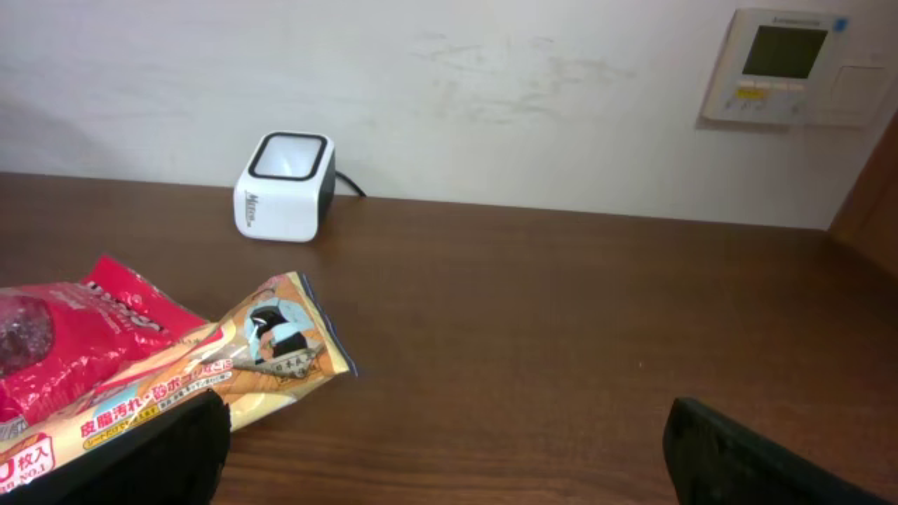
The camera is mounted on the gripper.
<question>Dragging both straight at the camera, does the white barcode scanner at <288, 177> reach it before the red snack packet at <82, 328>?</question>
<answer>no</answer>
<question>Facing the same way as the lens, would the white barcode scanner at <288, 177> be off to your right or left?</question>
<answer>left</answer>
<question>If the robot exchanged the positions of the red snack packet at <82, 328> and the white barcode scanner at <288, 177>, would the red snack packet at <82, 328> appear on the right or left of the white barcode scanner at <288, 177>?</question>
<answer>right</answer>
<question>Would the camera flash's light be stronger by the time it reached the white barcode scanner at <288, 177> than at the red snack packet at <82, 328>?</question>
<answer>no</answer>
<question>A hand reaching in from which edge of the photo is less likely to knock the red snack packet at <82, 328>, right or left?</question>
<answer>right</answer>
